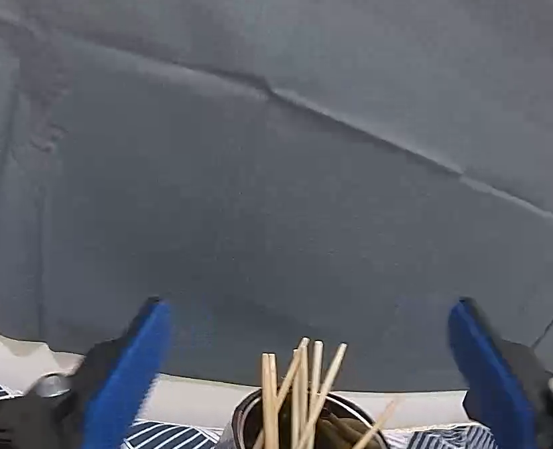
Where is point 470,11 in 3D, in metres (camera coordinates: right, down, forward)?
(0.172, -0.190, 0.305)

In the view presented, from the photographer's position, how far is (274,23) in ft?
0.926

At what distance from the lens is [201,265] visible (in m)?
0.362

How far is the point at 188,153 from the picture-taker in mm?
313

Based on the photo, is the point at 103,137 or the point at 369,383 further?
the point at 369,383

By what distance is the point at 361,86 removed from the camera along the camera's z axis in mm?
319

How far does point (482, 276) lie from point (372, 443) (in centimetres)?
29.5

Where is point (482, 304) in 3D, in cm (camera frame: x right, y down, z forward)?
(26.4, 10.8, 48.0)

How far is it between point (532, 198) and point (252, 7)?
14.82 inches

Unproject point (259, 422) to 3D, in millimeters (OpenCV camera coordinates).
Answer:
(-13, 129, 247)

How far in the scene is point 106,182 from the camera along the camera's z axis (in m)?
0.310

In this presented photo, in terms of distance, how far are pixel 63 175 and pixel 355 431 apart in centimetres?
29.1

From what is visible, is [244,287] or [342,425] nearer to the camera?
[342,425]

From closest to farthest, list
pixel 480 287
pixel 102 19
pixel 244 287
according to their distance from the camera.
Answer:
pixel 102 19 → pixel 244 287 → pixel 480 287

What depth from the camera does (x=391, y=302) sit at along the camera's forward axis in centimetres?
43.5

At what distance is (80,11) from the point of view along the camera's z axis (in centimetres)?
24.7

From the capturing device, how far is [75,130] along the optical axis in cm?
28.6

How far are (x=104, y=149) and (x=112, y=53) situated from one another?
7.4 centimetres

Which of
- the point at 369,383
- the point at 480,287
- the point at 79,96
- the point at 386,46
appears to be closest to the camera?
the point at 79,96

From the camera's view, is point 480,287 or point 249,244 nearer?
point 249,244

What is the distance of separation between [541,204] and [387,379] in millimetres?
299

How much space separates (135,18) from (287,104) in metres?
0.135

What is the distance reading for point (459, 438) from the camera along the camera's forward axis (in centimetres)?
47.5
